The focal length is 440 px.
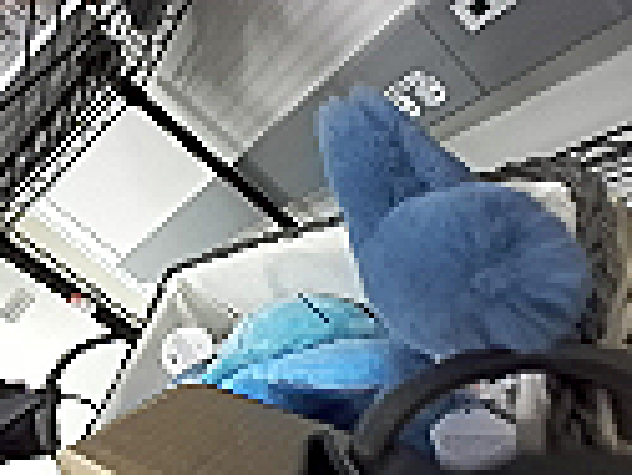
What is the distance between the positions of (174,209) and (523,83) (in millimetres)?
756

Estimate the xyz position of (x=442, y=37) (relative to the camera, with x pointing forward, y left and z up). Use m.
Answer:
(0.457, -0.125, 0.200)

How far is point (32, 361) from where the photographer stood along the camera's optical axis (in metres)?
2.305

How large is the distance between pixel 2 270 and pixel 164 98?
7.106 feet

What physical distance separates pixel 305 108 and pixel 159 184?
19.23 inches

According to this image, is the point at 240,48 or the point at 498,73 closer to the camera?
the point at 498,73

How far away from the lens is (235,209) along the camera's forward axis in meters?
0.878

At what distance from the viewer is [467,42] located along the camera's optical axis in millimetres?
451

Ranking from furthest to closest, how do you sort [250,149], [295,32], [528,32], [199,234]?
[199,234] > [250,149] > [295,32] > [528,32]

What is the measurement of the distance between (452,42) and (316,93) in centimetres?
19.9

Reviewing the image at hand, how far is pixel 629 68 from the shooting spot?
46.3 centimetres

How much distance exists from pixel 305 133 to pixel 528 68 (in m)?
0.299

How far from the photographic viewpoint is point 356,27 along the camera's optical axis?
0.536m

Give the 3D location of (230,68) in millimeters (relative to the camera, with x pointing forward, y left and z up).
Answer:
(661, 131, 257)

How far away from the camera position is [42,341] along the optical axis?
7.696 ft

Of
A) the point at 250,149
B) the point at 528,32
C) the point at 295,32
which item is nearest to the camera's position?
the point at 528,32

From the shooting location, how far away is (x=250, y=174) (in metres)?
0.789

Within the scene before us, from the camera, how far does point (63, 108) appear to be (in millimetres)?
480

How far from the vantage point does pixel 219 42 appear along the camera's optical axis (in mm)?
631

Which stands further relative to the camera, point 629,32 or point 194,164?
point 194,164

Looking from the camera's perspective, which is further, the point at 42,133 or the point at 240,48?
the point at 240,48

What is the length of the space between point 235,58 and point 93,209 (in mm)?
825

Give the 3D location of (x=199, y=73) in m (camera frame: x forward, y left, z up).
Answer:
(0.692, 0.186, 0.263)
